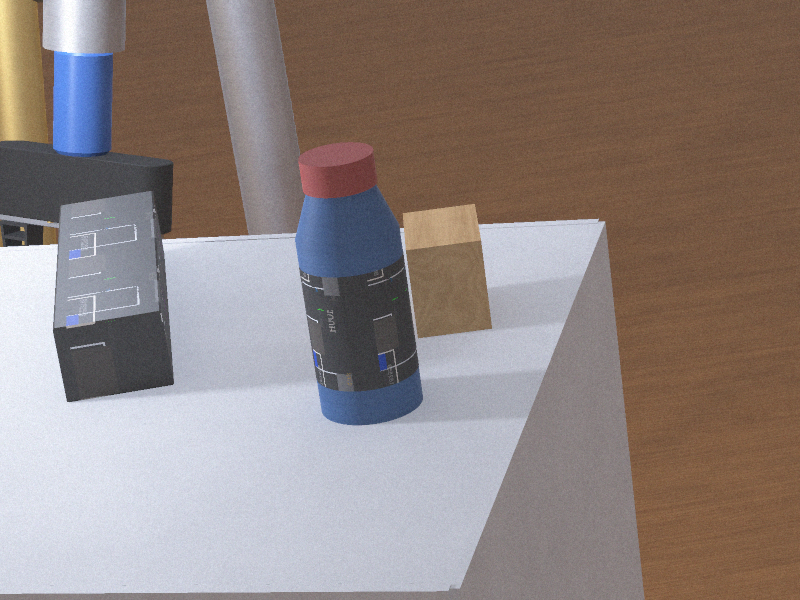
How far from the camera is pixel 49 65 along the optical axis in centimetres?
388.0

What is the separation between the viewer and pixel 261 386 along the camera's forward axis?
972mm

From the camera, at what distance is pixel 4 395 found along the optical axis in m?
1.001

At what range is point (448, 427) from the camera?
0.908 meters

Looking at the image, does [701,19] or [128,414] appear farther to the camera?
[701,19]

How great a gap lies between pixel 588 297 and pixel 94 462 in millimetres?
258

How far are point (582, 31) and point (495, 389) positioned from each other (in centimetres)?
274.9

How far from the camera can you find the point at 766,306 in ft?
8.115

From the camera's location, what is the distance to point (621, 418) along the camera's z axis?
1.134 m

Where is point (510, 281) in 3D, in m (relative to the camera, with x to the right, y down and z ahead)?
(0.051, -0.009, 1.050)

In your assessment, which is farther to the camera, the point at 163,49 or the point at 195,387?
the point at 163,49

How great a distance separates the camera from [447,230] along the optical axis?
1.002 m

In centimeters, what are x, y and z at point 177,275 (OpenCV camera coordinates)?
(-10.9, -1.2, 111.7)

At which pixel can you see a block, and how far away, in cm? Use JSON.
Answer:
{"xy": [446, 271], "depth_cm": 98.9}

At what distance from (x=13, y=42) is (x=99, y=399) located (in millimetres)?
942

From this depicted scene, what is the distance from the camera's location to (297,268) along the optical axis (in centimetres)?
110.4

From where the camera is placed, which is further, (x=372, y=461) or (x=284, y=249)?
(x=284, y=249)

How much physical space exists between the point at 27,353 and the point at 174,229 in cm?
194.2
